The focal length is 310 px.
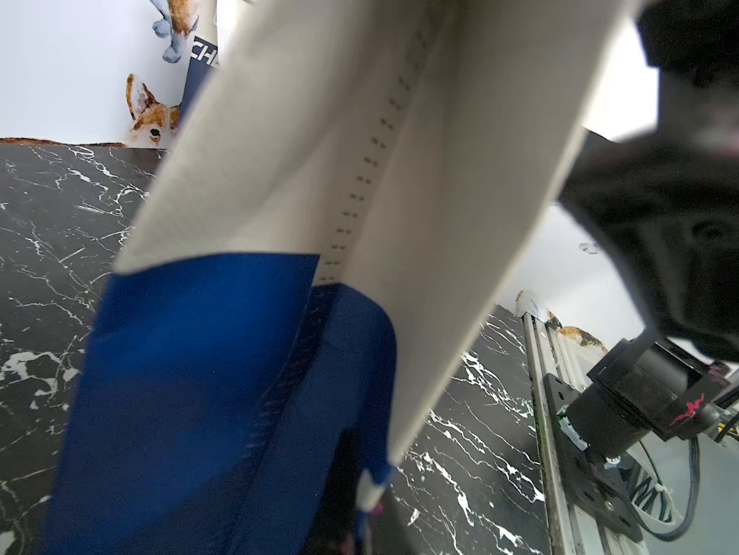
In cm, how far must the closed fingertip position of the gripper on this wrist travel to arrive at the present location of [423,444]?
22.0

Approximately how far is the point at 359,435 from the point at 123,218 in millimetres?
391

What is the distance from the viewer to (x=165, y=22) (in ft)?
1.512

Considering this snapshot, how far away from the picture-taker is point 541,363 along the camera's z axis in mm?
518

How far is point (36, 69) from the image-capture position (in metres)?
0.364

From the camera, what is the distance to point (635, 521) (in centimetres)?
32.2

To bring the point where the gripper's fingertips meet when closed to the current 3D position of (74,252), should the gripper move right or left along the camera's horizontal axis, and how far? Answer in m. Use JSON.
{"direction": "left", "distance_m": 0.270}

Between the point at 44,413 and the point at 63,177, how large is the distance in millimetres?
305

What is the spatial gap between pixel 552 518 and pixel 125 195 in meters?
0.571

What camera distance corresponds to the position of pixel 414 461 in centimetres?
27.0

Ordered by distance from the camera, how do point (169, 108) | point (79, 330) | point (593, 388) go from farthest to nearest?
point (169, 108) → point (593, 388) → point (79, 330)

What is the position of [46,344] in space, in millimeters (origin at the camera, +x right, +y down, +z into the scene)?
(-225, 43, 208)

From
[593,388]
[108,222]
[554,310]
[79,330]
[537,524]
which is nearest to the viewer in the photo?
[79,330]

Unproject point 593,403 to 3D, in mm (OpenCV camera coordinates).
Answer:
(251, 132, 360)

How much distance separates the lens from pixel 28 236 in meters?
0.268

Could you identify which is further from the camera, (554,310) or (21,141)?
(554,310)

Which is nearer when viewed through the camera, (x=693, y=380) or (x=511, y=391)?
(x=693, y=380)

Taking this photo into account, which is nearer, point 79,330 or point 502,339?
point 79,330

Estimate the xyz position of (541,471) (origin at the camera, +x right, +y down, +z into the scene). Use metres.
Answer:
(0.177, 0.188, 0.331)

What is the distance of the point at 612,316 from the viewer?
2.028 ft

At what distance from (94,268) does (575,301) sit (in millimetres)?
756

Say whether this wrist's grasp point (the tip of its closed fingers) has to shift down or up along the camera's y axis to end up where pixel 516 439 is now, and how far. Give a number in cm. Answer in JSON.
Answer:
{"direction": "down", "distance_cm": 11.8}

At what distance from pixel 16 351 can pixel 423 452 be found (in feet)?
1.013

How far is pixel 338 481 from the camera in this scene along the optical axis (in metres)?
0.072

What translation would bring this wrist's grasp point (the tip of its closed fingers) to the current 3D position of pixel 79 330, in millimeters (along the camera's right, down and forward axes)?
(-215, -11, 129)

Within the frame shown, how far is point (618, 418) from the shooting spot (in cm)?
34.4
